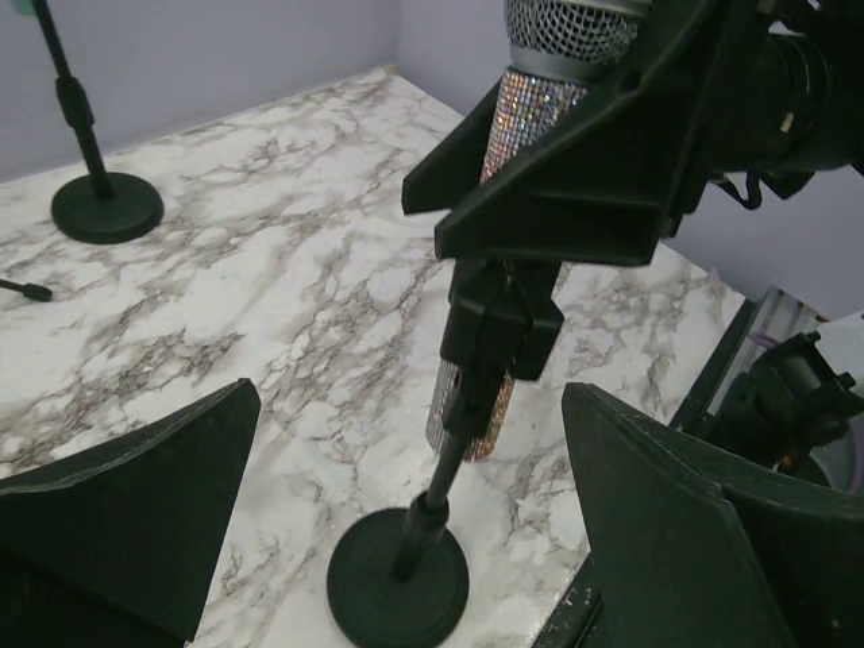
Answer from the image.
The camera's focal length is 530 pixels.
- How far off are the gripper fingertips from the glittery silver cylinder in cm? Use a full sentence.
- The gap between the jaw tips and the glittery silver cylinder is about 11.2 centimeters.
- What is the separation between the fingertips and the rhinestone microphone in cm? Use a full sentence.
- The Euclidean distance from the gripper fingertips to the rhinestone microphone is 12.6 centimeters.
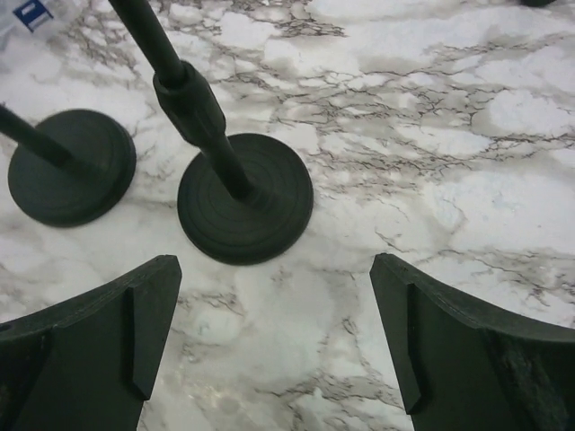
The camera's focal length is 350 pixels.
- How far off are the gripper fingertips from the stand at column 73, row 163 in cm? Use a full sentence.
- The gap between the jaw tips and the stand at column 73, row 163 is about 24.2 centimeters.
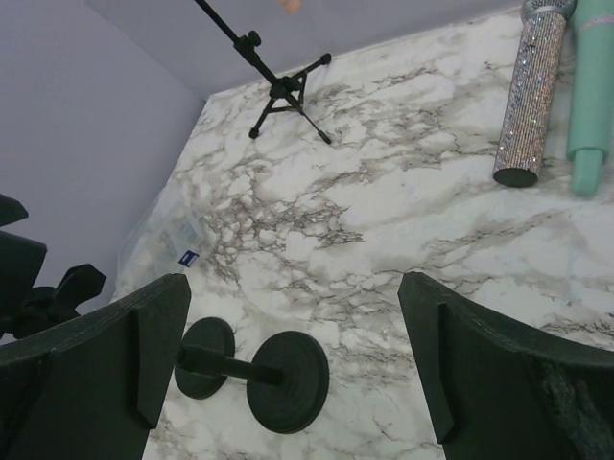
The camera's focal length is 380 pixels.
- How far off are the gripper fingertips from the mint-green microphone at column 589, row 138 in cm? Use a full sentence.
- The gap between the jaw tips and the mint-green microphone at column 589, row 138 is about 31.4 centimeters.
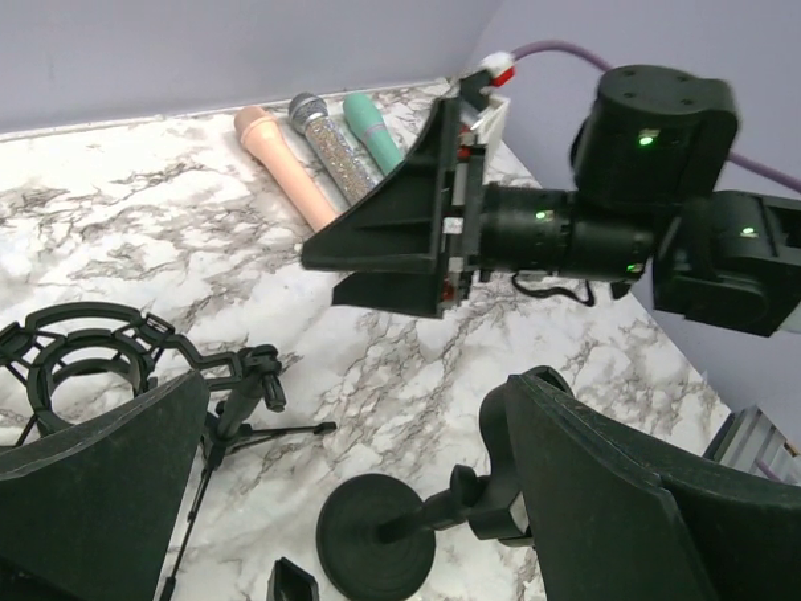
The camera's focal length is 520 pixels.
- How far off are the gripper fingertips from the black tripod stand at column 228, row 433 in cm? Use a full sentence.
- The gap between the jaw tips and the black tripod stand at column 228, row 433 is about 24.6 centimeters.
